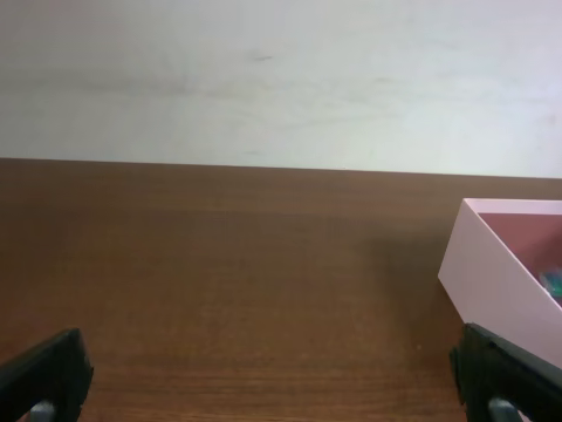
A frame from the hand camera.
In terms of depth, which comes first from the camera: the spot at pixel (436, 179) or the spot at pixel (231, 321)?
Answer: the spot at pixel (231, 321)
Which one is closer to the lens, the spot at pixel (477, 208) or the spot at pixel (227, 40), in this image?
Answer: the spot at pixel (477, 208)
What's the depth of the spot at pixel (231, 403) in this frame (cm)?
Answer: approx. 26.1 cm
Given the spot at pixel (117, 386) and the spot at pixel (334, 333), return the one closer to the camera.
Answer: the spot at pixel (117, 386)
